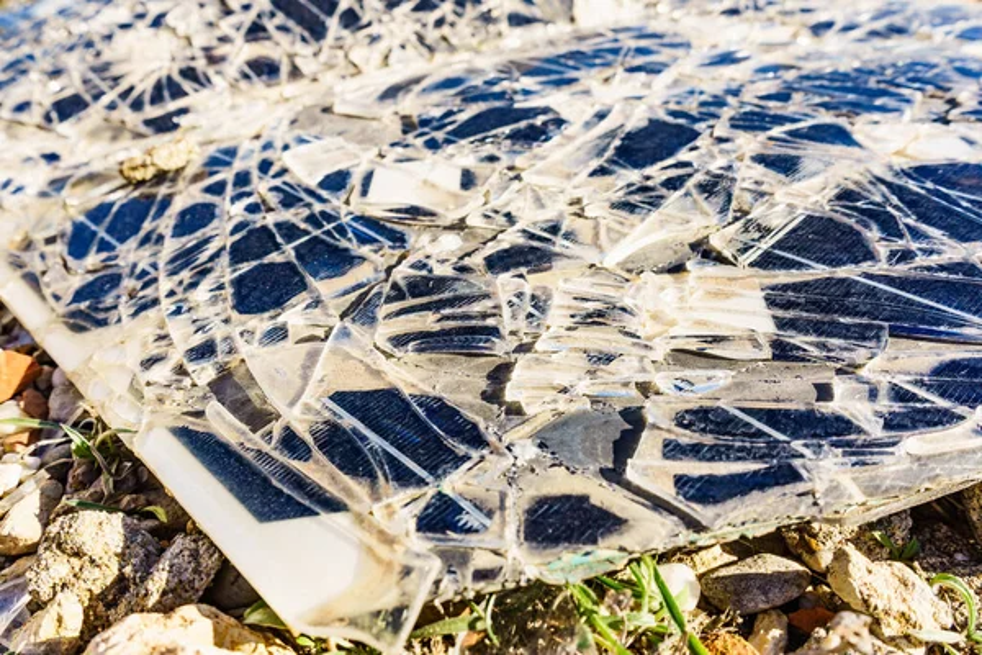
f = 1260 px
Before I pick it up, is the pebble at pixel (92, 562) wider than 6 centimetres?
Nope

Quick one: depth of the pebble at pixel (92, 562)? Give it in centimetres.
42.0 centimetres

